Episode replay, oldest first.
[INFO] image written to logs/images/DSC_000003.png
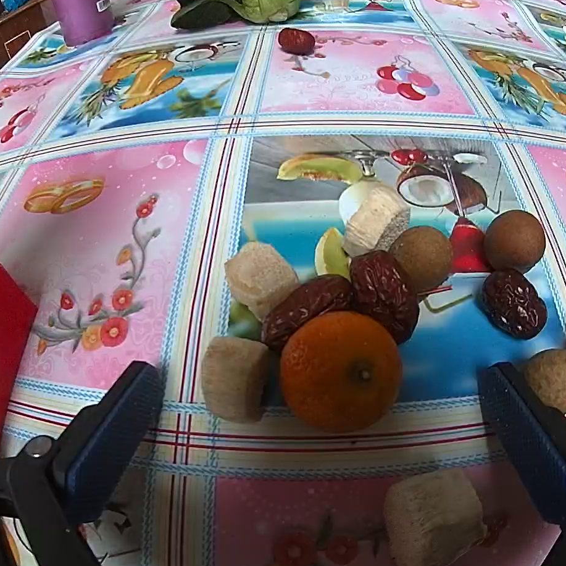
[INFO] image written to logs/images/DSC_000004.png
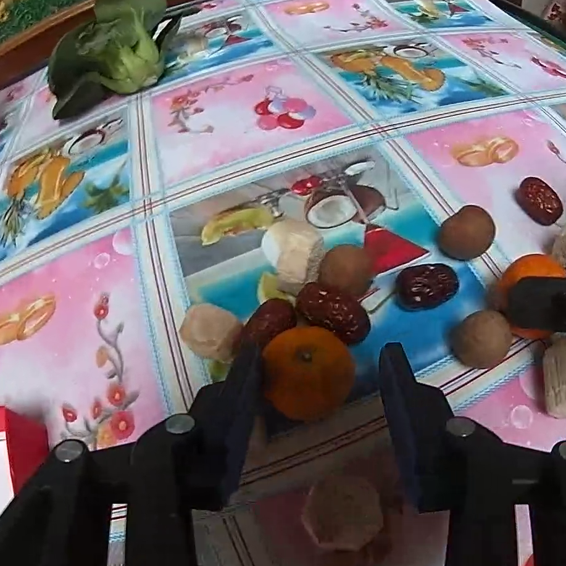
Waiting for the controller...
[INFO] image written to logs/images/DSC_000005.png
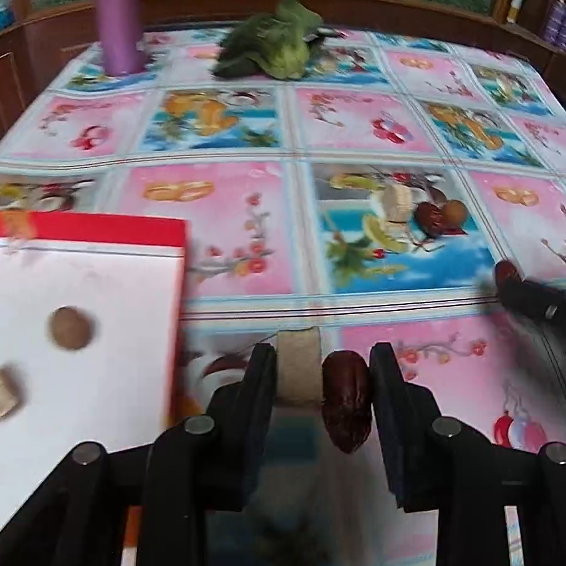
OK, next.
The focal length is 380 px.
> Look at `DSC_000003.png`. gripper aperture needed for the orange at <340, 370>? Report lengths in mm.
30 mm
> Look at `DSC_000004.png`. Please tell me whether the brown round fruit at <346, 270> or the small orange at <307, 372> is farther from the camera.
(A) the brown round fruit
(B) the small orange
(A) the brown round fruit
